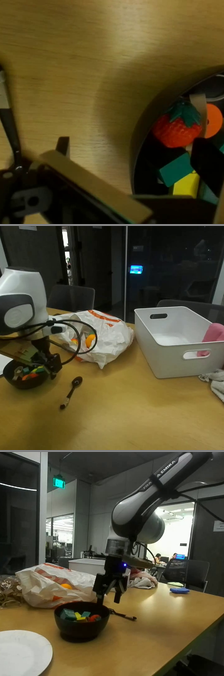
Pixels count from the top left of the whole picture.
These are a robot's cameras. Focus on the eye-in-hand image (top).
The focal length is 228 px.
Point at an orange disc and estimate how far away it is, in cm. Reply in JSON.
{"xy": [214, 121], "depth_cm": 23.0}
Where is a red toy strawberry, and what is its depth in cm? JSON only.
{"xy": [178, 132], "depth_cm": 19.9}
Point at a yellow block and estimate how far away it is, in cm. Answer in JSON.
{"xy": [186, 185], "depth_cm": 24.5}
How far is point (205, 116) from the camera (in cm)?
21.5
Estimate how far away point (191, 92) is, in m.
0.228
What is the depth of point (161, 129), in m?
0.205
